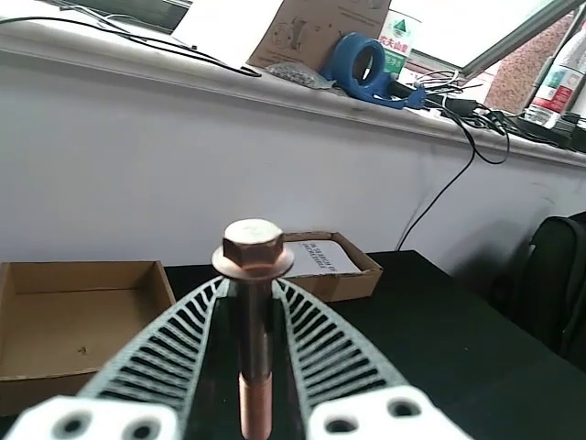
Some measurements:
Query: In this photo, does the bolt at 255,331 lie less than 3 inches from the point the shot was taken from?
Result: nope
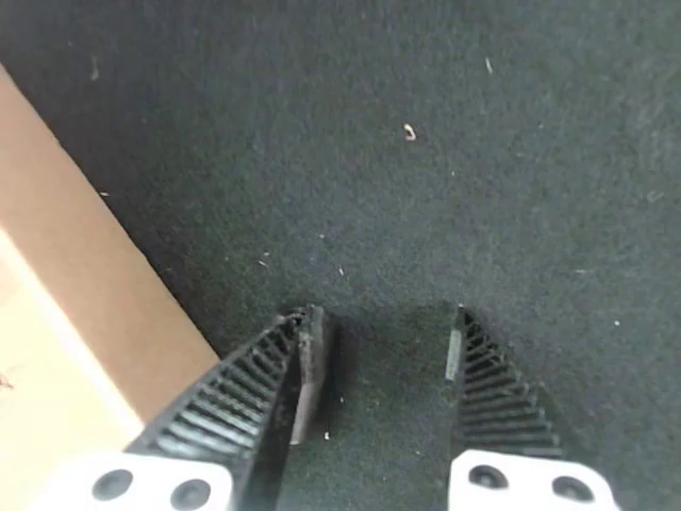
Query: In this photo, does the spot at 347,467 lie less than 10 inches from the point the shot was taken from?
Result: yep
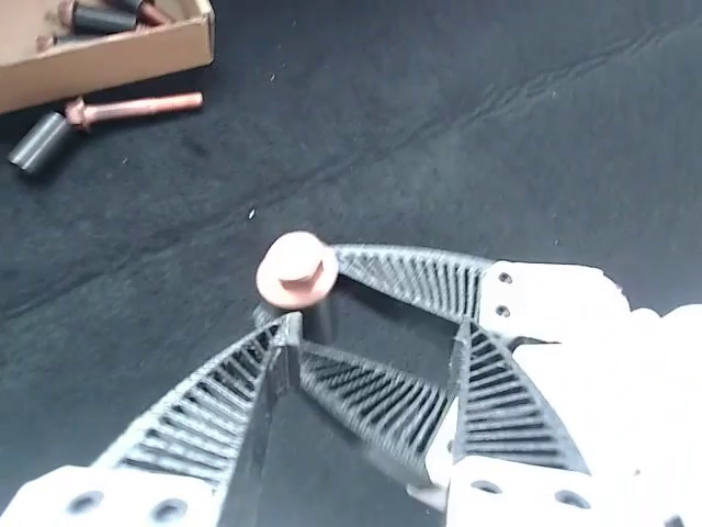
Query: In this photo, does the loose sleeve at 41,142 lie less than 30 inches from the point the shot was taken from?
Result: yep
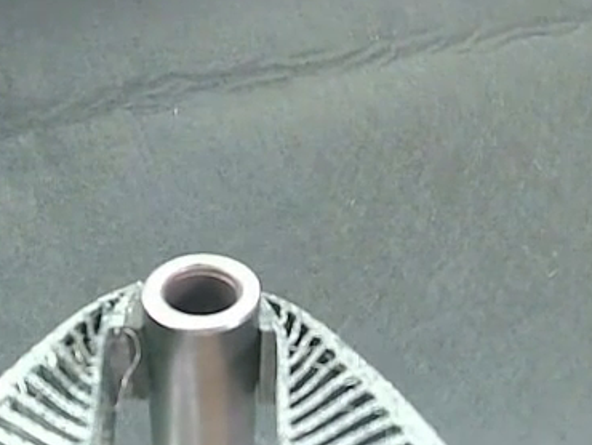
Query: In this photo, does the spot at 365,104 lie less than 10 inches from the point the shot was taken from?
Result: nope
